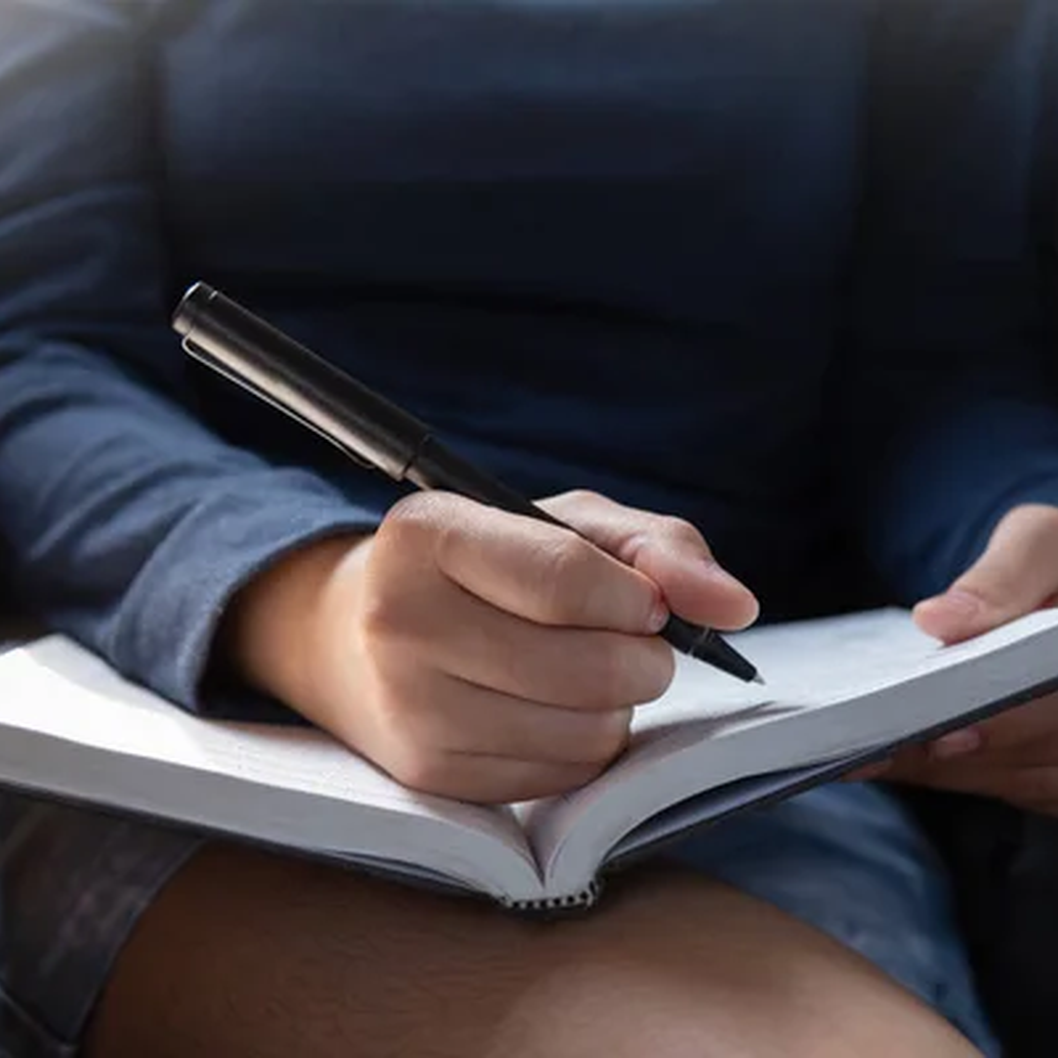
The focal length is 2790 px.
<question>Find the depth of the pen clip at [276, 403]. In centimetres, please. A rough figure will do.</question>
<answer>55 cm</answer>
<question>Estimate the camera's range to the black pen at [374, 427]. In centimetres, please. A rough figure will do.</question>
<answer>54 cm</answer>
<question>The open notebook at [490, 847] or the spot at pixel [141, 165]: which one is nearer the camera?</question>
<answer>the open notebook at [490, 847]</answer>
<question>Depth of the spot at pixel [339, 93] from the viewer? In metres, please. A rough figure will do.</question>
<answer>0.68 m</answer>
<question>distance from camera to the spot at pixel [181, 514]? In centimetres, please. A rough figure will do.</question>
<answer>59 cm</answer>
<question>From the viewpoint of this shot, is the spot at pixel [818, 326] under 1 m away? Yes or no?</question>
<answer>yes</answer>
